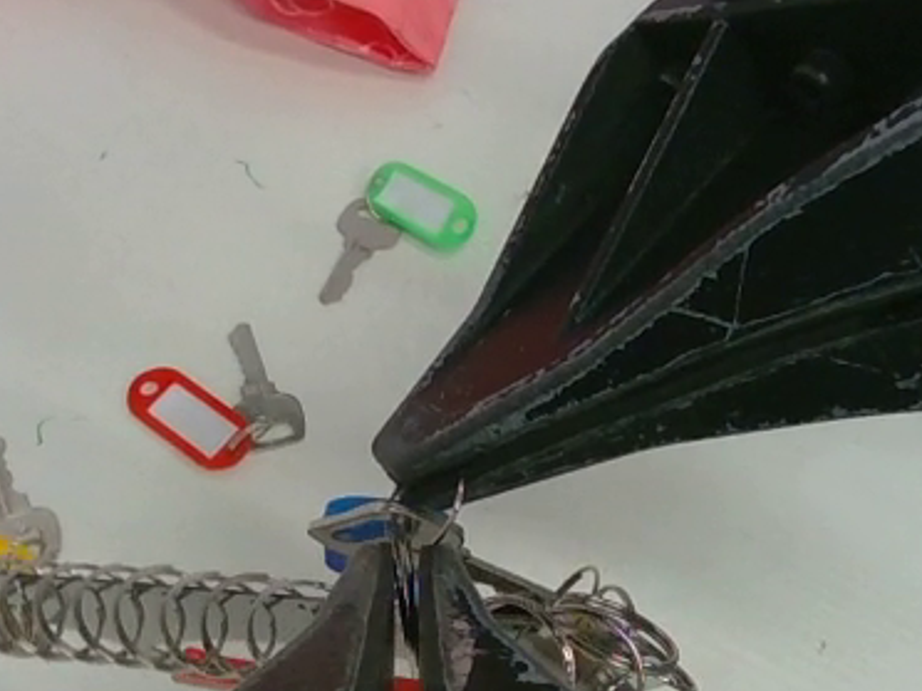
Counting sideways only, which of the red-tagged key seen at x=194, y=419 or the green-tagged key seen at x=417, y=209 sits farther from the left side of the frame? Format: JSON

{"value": "the green-tagged key"}

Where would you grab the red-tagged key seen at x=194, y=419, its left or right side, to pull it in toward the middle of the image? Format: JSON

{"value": "right"}

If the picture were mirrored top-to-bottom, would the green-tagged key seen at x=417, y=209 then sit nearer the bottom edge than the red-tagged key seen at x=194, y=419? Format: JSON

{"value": "yes"}

